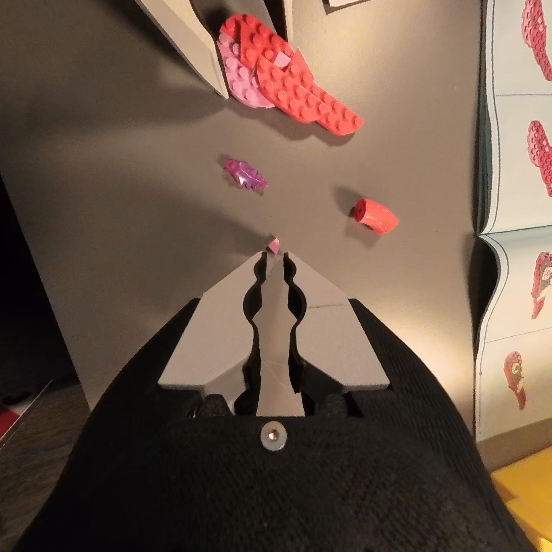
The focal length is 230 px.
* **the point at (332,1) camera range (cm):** 14.0
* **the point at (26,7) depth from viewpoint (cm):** 11.6
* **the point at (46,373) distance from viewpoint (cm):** 23.9
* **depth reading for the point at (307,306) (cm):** 9.2
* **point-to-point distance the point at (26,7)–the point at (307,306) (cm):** 20.2
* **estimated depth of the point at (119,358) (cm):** 14.7
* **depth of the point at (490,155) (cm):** 16.8
